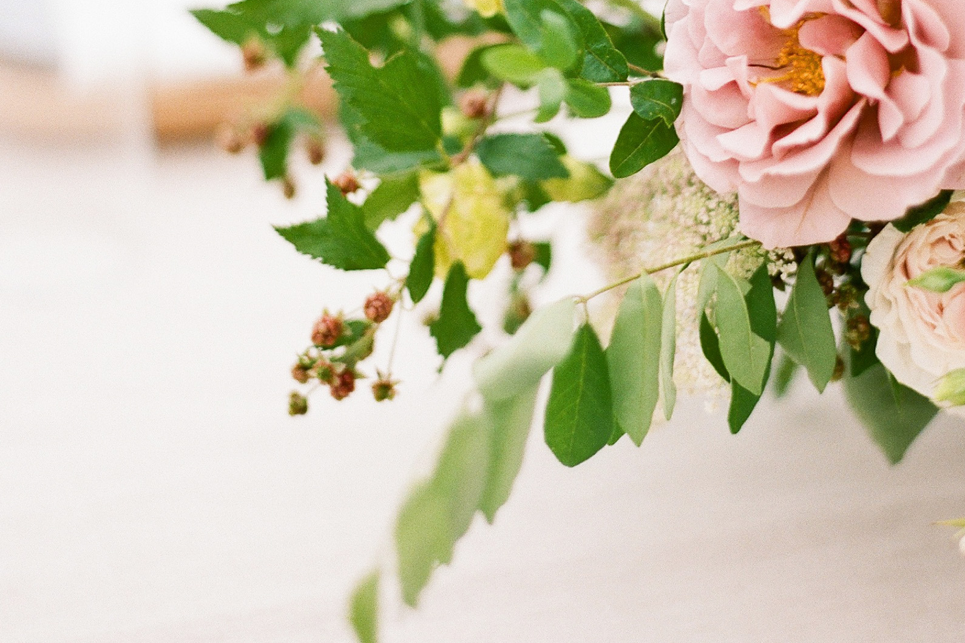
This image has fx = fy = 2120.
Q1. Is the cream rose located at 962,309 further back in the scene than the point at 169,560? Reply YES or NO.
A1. NO

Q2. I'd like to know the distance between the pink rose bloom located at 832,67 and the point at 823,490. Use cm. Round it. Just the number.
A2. 21

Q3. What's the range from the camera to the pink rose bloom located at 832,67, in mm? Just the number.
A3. 492

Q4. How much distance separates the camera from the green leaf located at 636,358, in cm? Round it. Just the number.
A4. 53

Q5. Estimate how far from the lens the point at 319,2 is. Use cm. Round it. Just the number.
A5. 63

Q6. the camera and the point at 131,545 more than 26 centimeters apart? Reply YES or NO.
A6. YES

